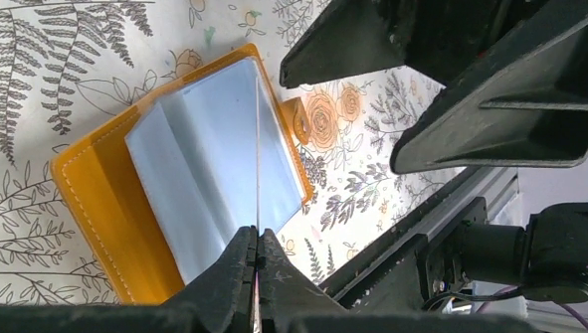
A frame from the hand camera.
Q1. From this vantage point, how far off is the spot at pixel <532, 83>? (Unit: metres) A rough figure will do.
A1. 0.15 m.

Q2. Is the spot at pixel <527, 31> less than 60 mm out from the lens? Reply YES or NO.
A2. NO.

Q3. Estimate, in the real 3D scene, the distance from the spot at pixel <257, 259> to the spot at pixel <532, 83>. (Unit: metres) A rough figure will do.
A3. 0.11 m.

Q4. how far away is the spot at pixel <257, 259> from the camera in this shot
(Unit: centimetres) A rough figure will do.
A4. 11 cm.

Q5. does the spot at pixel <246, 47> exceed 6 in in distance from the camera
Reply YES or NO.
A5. YES.

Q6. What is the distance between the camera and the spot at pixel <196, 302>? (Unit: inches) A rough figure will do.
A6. 3 in.

